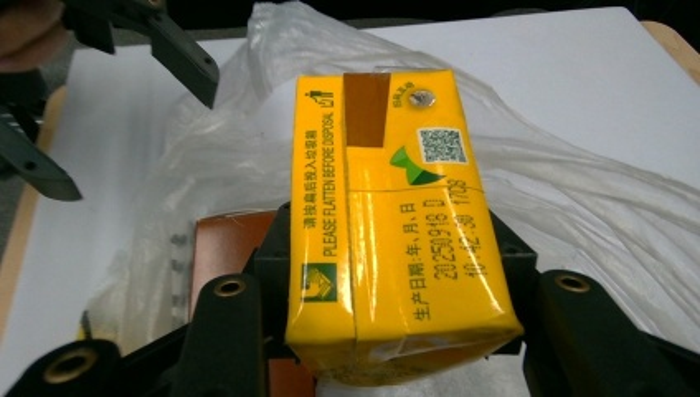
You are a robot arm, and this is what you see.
Of point (694,220) and the carton at pixel (397,224), the camera is closer to the carton at pixel (397,224).
Point (583,237) sits 8.9 inches from the camera.
Point (567,40) has a depth from the camera of 12.7 inches.
The distance between the lens and point (250,242) is 6.2 inches.
The estimated depth of point (628,204) from the camera is 9.5 inches.
The segment joining the carton at pixel (397,224) and point (448,65) has a length of 10.5 inches.
The camera is separated from point (671,60) by 12.4 inches.
From where the picture was taken, point (448,65) is about 11.5 inches away.
